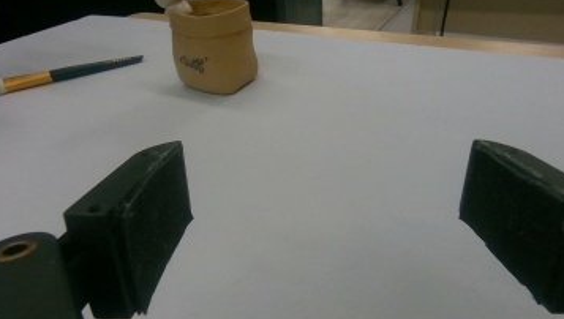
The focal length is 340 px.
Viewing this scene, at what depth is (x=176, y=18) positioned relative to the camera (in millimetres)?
322

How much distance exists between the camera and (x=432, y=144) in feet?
0.826

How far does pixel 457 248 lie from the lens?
177mm

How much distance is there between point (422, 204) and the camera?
0.674 feet

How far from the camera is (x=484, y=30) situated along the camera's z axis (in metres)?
1.336

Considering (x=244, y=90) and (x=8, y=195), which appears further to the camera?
(x=244, y=90)

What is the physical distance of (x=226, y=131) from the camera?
29.6 centimetres

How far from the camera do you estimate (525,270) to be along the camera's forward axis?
77mm

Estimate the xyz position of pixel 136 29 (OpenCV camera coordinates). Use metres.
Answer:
(-0.232, -0.209, 0.567)

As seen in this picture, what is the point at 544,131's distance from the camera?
247mm

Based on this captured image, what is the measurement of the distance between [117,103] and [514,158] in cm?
36.0

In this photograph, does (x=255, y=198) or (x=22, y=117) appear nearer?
(x=255, y=198)

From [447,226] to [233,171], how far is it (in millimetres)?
147

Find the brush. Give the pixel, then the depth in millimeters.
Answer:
[54, 75], 414 millimeters

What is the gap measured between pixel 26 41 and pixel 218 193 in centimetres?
53.0

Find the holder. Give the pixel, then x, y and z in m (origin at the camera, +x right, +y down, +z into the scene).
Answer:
(210, 45), at (-0.064, -0.105, 0.320)

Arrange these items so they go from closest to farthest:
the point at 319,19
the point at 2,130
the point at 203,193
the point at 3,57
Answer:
the point at 203,193
the point at 2,130
the point at 3,57
the point at 319,19

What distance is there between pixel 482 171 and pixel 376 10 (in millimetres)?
3286

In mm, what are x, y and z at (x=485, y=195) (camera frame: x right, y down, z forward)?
(55, 10, 90)
